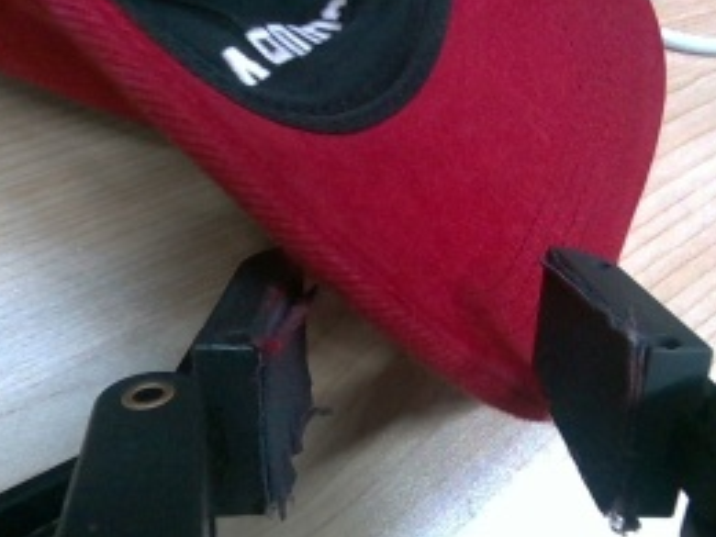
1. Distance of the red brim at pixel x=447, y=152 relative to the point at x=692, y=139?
Looks like 4 in.
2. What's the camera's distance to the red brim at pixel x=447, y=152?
Roughly 6 in.
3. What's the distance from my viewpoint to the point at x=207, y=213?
Approximately 6 in.
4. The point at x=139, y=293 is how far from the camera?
The point at x=139, y=293 sits about 5 in away.
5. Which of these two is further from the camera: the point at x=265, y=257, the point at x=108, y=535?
the point at x=265, y=257
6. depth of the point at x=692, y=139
Somewhere near 8 in.
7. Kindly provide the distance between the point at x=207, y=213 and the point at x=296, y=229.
About 3 in apart.
